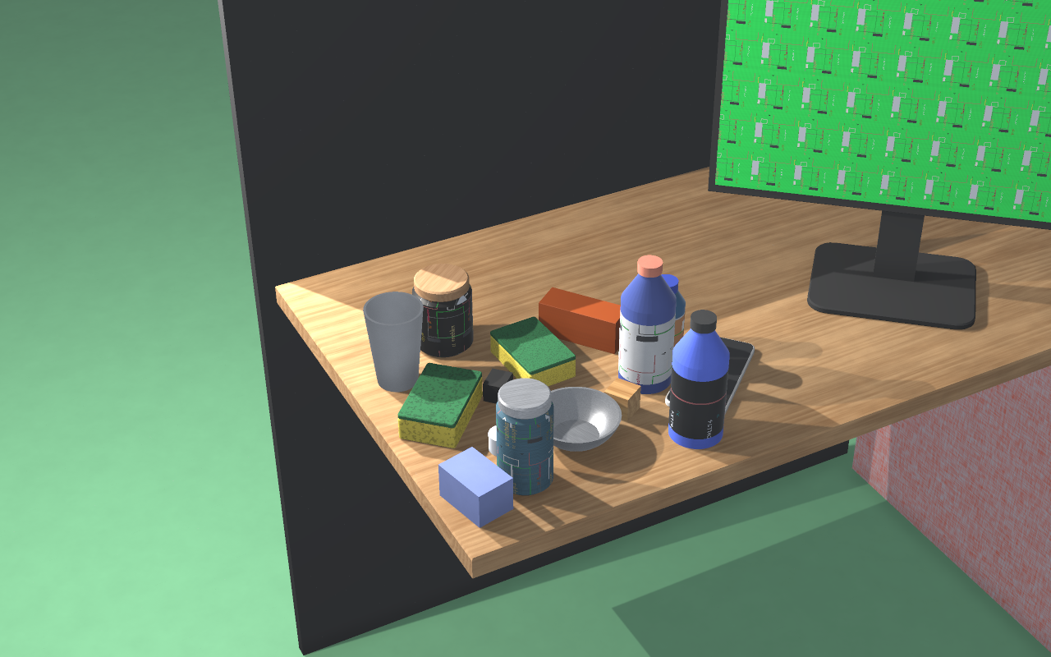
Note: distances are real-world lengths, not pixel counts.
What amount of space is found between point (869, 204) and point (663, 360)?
1.244 ft

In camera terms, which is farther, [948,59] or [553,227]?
[553,227]

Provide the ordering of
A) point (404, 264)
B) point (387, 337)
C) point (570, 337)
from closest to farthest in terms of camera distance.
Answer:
point (387, 337) < point (570, 337) < point (404, 264)

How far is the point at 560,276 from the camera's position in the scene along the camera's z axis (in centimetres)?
217.7

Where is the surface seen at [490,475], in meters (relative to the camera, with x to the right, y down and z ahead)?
(-0.039, 0.165, 1.760)

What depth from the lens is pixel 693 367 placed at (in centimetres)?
180.3

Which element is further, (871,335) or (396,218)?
(396,218)

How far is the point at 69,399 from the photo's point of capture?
3.216m

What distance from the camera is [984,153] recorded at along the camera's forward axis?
2.002 metres

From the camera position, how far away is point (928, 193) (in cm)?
205.2

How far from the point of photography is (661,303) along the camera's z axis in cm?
188.9

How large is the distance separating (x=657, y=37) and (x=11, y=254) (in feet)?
6.426

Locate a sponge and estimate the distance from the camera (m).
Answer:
[440, 405], 1.880 m

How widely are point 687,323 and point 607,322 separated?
0.135 meters

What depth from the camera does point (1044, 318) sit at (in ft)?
6.847

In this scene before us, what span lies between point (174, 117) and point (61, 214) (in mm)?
540

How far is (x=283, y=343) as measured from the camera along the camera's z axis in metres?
2.284

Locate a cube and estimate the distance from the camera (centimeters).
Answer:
[625, 397], 189.8 centimeters

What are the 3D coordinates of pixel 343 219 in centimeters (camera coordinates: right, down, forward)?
(-25.7, -15.4, 222.2)
